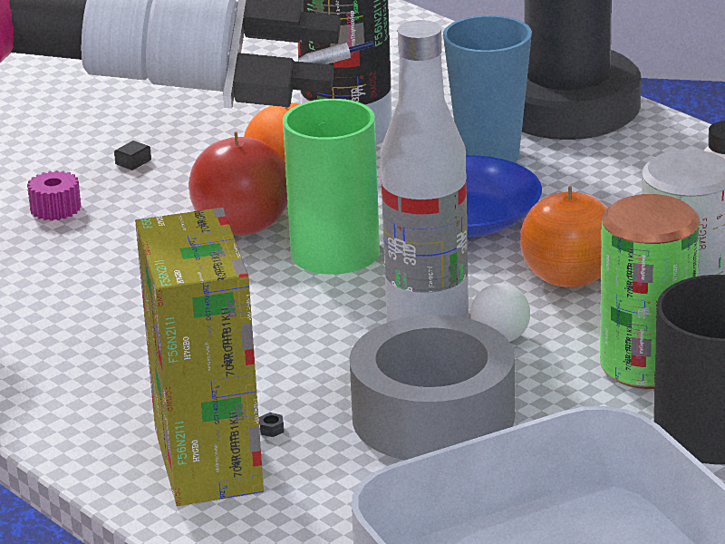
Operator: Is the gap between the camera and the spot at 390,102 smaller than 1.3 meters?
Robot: No
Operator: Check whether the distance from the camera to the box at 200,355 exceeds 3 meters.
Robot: No
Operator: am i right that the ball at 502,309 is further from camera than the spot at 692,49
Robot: No
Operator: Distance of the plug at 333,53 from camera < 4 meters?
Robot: Yes
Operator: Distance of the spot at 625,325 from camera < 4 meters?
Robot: Yes
